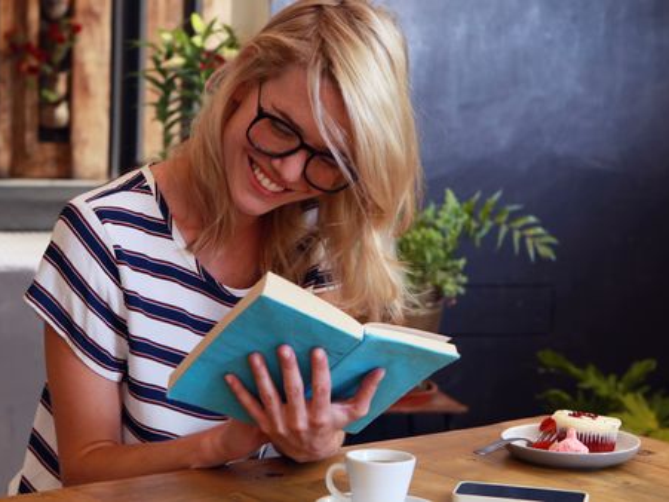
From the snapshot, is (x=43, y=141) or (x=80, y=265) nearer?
(x=80, y=265)

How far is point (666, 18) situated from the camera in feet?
12.8

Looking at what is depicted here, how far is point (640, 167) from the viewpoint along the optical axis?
3.93m

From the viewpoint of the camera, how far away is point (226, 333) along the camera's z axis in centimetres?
140

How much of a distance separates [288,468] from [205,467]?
101 millimetres

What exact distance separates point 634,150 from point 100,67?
121 inches

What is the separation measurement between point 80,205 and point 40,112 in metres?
4.68

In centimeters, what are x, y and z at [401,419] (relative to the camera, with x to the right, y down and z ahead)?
(18, 46, 374)

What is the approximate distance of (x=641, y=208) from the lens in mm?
3966

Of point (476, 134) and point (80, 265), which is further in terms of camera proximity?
point (476, 134)

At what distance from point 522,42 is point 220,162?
205cm

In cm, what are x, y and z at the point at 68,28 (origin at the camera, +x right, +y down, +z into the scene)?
(-121, -101, 623)

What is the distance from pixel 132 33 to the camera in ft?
17.5

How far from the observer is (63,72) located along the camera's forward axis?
20.6 ft

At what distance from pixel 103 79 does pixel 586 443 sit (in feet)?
15.7

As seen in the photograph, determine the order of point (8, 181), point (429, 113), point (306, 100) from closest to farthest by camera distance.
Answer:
point (306, 100), point (429, 113), point (8, 181)

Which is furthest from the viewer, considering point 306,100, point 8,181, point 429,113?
point 8,181

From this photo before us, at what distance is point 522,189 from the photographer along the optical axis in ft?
12.4

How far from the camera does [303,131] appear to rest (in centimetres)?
172

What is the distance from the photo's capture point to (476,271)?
3.74m

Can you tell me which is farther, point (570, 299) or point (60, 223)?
point (570, 299)

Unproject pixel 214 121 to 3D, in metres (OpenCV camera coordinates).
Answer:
(-0.16, -0.17, 1.82)

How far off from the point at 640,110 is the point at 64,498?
276cm
